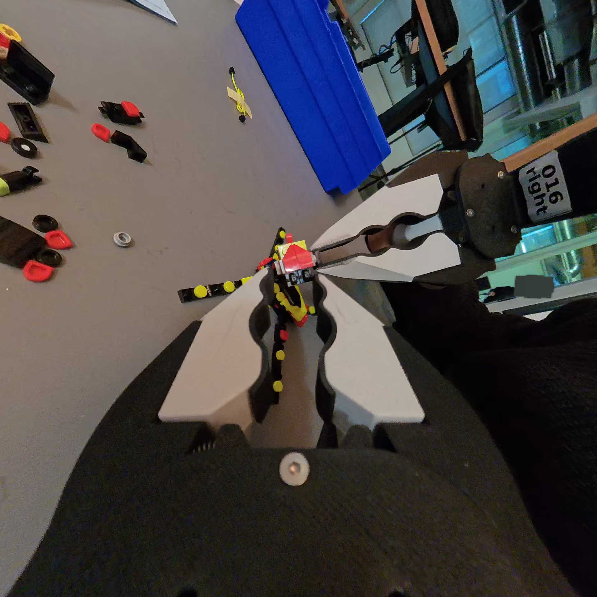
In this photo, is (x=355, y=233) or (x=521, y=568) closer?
(x=521, y=568)

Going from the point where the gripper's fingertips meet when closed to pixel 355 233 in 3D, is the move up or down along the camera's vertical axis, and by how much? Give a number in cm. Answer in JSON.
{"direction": "up", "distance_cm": 2.5}

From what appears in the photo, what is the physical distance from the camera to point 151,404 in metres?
0.066

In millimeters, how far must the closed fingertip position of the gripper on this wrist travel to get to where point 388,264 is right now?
57

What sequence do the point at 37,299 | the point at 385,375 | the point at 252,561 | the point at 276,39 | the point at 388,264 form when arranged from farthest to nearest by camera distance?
1. the point at 276,39
2. the point at 388,264
3. the point at 37,299
4. the point at 385,375
5. the point at 252,561

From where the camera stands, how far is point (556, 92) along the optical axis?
3.578m

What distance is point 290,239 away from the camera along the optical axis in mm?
149

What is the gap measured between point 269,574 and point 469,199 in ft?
0.693

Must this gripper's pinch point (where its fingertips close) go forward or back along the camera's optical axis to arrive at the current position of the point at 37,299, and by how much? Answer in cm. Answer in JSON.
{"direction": "back", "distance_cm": 4.9}

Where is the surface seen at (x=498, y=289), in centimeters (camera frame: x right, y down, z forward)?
(252.0, -11.2, 316.0)

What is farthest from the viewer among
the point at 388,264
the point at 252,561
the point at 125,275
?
the point at 388,264

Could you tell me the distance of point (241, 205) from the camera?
0.762 ft

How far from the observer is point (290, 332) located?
231 mm

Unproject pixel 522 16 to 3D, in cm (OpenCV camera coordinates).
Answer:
(323.5, -407.4, 361.2)

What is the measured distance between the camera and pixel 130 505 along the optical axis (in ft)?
0.148

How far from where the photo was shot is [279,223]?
0.277m

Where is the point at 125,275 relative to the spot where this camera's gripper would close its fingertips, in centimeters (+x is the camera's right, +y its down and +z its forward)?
(-9.2, 0.2, -1.9)

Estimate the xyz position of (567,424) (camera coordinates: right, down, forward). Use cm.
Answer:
(17.3, 8.1, 16.1)

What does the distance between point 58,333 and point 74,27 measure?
0.191 metres

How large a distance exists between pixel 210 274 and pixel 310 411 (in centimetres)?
14.3

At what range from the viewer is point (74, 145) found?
0.438 feet

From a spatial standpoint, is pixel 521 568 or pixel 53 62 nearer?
pixel 521 568

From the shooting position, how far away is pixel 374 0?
4.467 meters

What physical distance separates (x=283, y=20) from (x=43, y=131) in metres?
0.362

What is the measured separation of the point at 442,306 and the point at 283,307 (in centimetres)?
25.5

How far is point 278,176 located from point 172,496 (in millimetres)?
321

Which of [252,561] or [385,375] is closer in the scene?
[252,561]
